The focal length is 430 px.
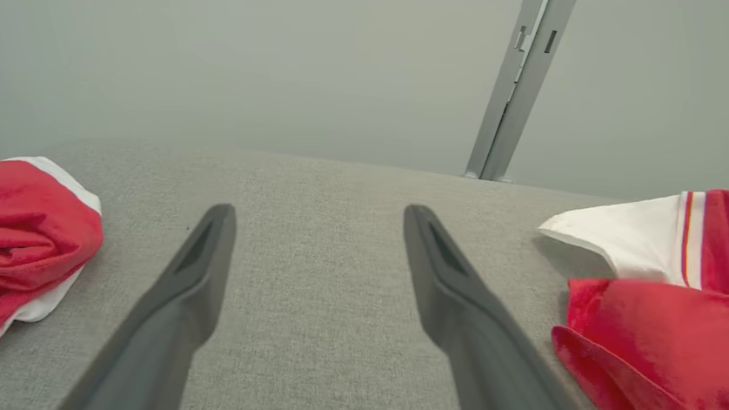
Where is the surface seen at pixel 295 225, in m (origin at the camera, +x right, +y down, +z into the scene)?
(-0.055, 0.016, 0.338)

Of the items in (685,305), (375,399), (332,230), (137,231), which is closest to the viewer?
(375,399)

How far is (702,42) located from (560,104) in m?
0.219

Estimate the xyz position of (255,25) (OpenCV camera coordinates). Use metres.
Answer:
(-0.172, -0.287, 0.650)

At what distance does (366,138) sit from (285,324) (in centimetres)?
54.9

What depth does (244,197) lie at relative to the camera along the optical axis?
0.363 meters

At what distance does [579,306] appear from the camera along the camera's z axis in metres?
0.303

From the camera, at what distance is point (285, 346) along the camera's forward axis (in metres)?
0.241

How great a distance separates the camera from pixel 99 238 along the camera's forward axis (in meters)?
0.255

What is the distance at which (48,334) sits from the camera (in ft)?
0.701

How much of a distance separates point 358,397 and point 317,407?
0.076 feet

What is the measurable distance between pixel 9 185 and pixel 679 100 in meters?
0.922

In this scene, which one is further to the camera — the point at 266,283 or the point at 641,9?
the point at 641,9

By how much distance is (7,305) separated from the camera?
7.67 inches

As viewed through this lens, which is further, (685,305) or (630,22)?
(630,22)

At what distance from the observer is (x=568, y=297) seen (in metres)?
0.304

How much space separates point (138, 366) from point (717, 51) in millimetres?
920

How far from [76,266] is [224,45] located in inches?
20.35

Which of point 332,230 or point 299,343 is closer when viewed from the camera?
point 299,343

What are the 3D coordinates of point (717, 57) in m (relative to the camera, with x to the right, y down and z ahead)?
(0.553, -0.234, 0.724)

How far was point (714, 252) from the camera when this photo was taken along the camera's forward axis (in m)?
0.347

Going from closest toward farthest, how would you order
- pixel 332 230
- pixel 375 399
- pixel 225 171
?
pixel 375 399
pixel 332 230
pixel 225 171

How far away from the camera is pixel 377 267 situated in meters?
0.314
